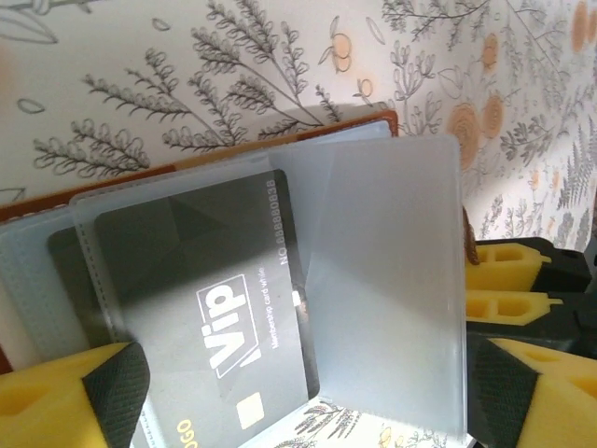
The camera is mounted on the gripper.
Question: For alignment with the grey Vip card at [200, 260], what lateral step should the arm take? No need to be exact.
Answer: Centering the tool tip on the grey Vip card at [200, 260] calls for a sideways translation of 30 mm to the left.

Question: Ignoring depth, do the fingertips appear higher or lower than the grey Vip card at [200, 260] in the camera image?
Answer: The fingertips are lower in the camera image.

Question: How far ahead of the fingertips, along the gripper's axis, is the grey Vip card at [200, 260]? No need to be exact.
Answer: Looking down the gripper's axis, the fingertips are behind the grey Vip card at [200, 260] by 17 mm.

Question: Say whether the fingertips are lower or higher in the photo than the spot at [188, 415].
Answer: In the photo, the fingertips appear higher than the spot at [188, 415].

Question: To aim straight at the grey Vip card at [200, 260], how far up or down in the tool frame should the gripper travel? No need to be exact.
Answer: Seen from the wrist camera, the grey Vip card at [200, 260] sits off the gripper axis vertically, at 19 mm up.

